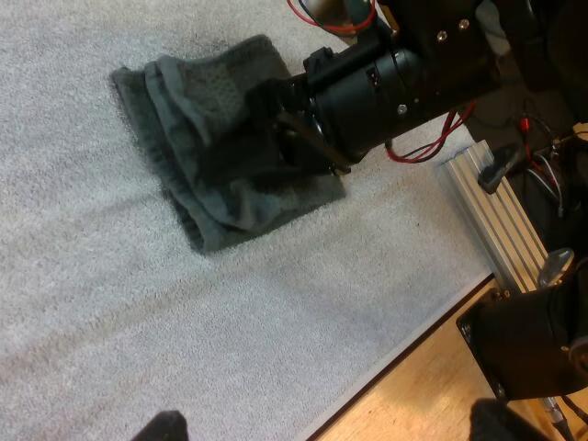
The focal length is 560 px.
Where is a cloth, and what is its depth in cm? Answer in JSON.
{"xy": [186, 109], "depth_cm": 41.7}
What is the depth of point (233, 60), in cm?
45.6
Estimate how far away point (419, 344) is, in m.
0.496
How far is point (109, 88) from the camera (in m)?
0.390
